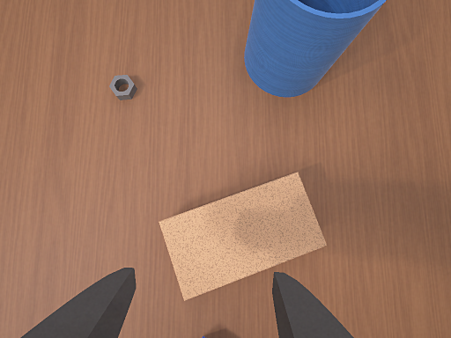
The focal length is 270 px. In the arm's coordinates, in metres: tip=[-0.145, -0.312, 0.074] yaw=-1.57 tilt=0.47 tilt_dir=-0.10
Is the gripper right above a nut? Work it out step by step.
Nut: at (121, 81)
Going straight down, the gripper lands at: (207, 254)
Error right in the picture: about -0.086 m
Error up in the picture: about 0.145 m
Picture right, in the arm's axes = (cos(yaw), sin(yaw)) = (cos(-1.57), sin(-1.57)) = (0.001, -1.000)
Picture up, in the arm's axes = (-sin(yaw), cos(yaw)) = (1.000, 0.001)
Move = error right * picture right + error up * picture up = -0.086 * (0.001, -1.000) + 0.145 * (1.000, 0.001) = (0.145, 0.086) m
Target = tip + move = (-0.145, -0.312) + (0.145, 0.086) = (0.000, -0.226) m
Length of the move = sqrt(0.145^2 + 0.086^2) = 0.169 m
Lined up (within 0.02 m)? 0.169 >= 0.02, so no
